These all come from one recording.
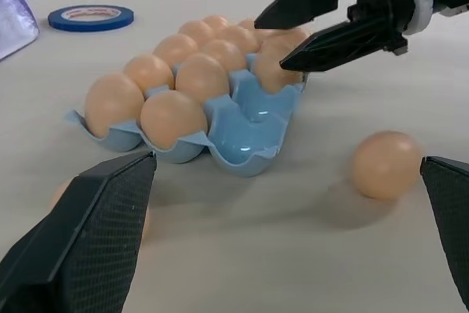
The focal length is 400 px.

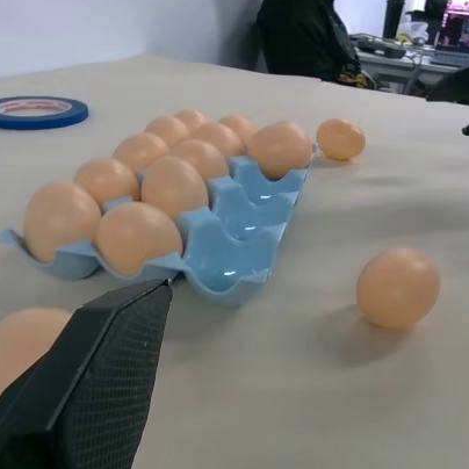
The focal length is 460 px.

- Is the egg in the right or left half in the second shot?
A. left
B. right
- A. left
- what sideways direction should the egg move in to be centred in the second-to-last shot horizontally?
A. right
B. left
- A. right
